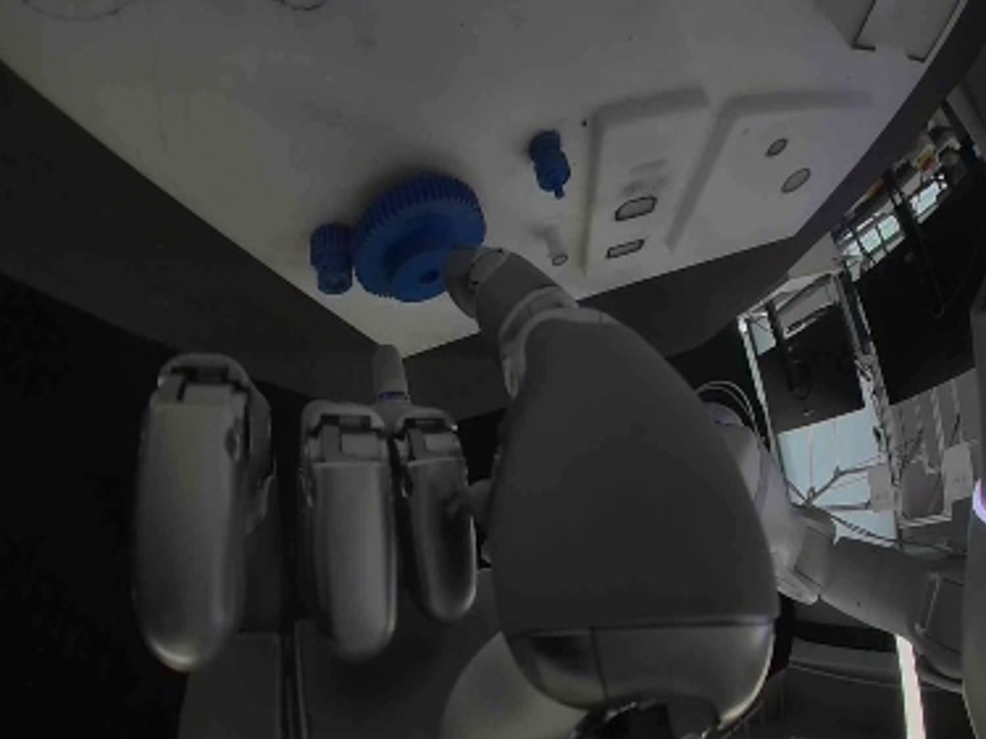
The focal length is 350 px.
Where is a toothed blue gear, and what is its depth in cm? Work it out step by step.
Pixel: (403, 245)
Edges: (371, 292), (459, 181)
Size in the image = √((459 - 371)² + (292 - 181)²) = 142 px
True size ≈ 5.9 cm
Distance = focal length · true size / size in the image = 350 · 5.9 / 142 = 14.5 cm
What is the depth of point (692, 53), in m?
0.096
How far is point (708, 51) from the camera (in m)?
0.095
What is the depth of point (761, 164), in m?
0.144
